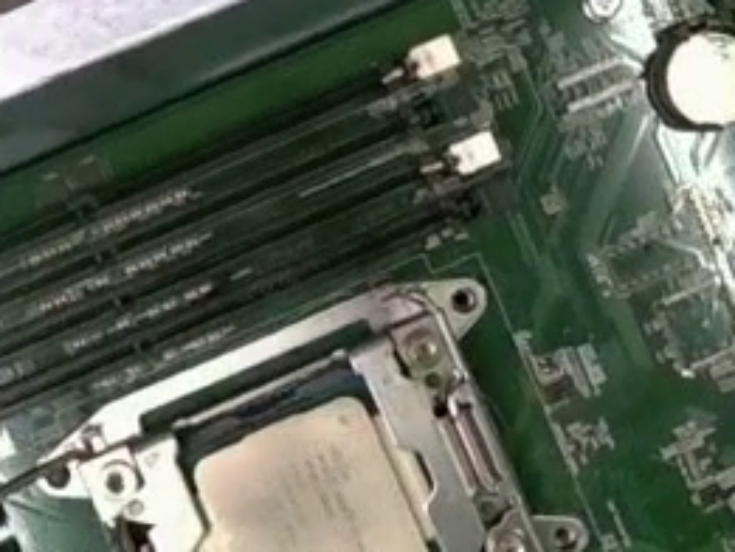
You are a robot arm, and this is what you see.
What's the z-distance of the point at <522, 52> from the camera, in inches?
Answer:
Approx. 9.4 in.
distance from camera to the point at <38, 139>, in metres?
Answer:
Approx. 0.219 m.
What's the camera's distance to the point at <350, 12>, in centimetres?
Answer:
Approx. 22.4 cm.
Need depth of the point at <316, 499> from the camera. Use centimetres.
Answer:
Approx. 23.5 cm.
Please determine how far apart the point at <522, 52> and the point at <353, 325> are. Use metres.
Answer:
Approx. 0.068 m.
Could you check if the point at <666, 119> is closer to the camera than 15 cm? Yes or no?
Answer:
No.
